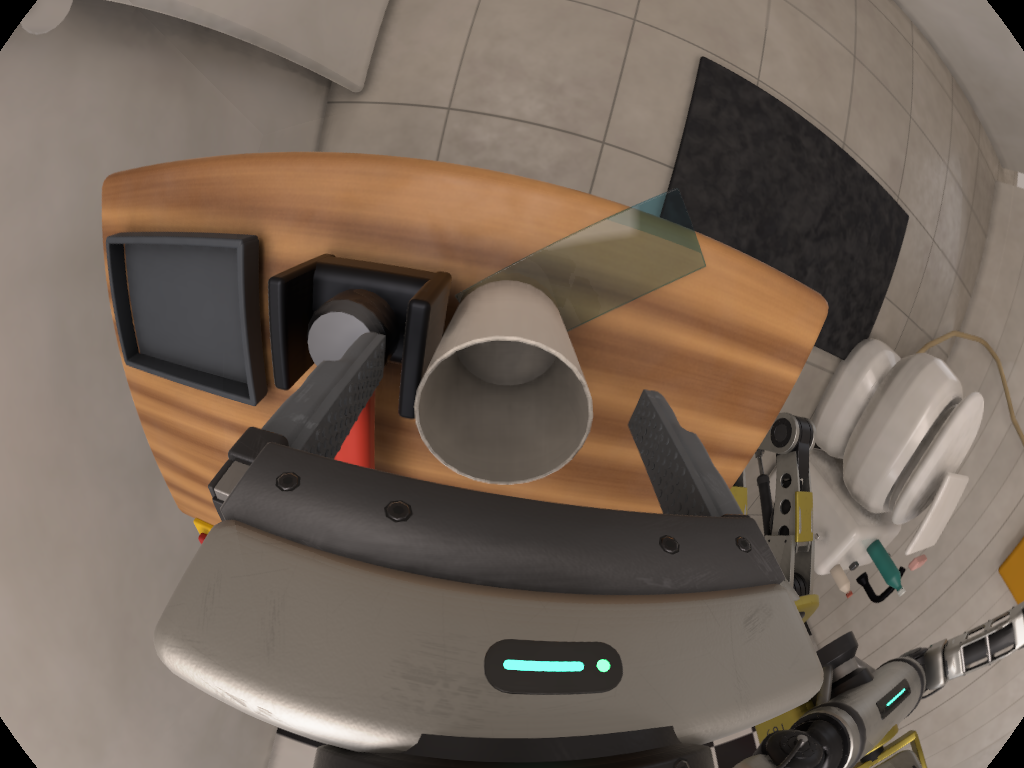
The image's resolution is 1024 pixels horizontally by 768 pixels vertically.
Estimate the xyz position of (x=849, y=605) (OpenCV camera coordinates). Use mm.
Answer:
(2174, 1427, 1334)

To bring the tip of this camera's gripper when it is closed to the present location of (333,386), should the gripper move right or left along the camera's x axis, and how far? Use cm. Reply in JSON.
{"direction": "left", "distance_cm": 5.5}

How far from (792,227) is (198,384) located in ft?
4.427

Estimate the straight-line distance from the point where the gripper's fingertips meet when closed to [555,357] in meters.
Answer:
0.069

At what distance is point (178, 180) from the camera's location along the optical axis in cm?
15.2

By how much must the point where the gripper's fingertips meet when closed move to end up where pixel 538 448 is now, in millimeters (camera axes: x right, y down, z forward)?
(11, 30, 15)

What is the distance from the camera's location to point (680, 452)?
0.115 m

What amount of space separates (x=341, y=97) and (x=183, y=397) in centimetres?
91.7

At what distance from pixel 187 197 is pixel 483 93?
0.832 metres

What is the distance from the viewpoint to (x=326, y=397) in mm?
98

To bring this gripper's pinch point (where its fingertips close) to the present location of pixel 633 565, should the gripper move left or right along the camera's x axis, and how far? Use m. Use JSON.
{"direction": "right", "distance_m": 0.020}

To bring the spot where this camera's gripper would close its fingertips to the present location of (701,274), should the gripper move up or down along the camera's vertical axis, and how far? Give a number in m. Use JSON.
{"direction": "up", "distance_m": 0.064}

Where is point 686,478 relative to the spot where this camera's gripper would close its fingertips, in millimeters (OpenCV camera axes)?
(55, 31, -45)

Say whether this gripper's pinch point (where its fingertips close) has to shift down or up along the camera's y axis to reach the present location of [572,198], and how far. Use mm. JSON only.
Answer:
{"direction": "up", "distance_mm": 98}

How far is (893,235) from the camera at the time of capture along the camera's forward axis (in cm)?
77.4

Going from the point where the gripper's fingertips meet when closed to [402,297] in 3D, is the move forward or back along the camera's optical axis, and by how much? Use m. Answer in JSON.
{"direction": "forward", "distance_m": 0.019}

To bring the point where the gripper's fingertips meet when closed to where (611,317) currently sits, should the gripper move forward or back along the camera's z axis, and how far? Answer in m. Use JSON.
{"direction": "forward", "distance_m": 0.055}

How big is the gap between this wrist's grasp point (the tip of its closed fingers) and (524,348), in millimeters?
63

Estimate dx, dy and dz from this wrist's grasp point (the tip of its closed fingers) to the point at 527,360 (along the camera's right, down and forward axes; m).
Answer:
(0.008, -0.013, 0.064)

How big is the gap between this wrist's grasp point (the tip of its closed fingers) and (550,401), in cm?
4.3
